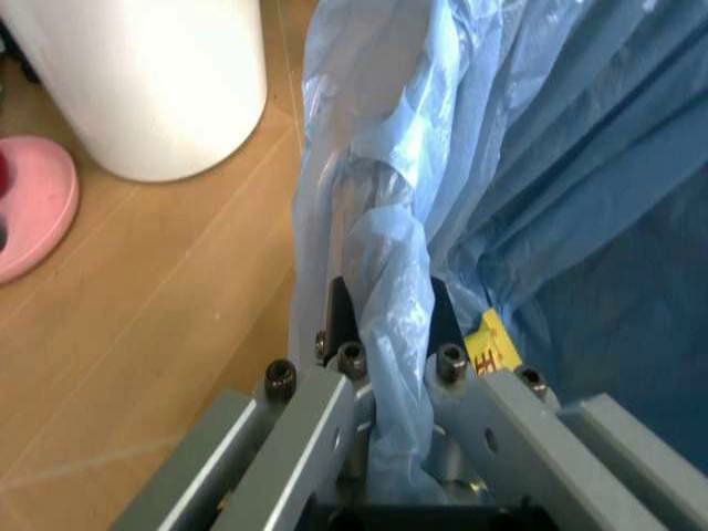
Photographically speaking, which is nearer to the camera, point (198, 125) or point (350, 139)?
point (350, 139)

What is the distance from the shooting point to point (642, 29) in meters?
0.16

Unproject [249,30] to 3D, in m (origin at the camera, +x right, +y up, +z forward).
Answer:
(-0.163, 0.286, 0.574)

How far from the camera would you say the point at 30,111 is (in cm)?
66.2

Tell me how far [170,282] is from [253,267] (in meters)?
0.12

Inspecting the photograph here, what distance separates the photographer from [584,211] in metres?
0.22

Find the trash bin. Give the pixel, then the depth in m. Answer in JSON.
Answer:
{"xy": [531, 166], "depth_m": 0.211}

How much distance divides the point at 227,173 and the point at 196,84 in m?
0.13

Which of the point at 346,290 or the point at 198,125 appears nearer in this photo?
the point at 346,290

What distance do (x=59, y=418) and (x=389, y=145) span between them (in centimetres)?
56.1

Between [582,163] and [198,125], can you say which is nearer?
[582,163]

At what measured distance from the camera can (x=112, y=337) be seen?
50.6 cm

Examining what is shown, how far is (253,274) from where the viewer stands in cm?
56.0

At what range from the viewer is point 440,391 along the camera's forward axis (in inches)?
3.52

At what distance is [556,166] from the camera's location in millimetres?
210

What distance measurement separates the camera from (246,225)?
0.59 m

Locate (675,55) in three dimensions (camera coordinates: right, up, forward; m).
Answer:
(0.145, 0.071, 0.160)

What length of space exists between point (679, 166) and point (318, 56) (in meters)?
0.18
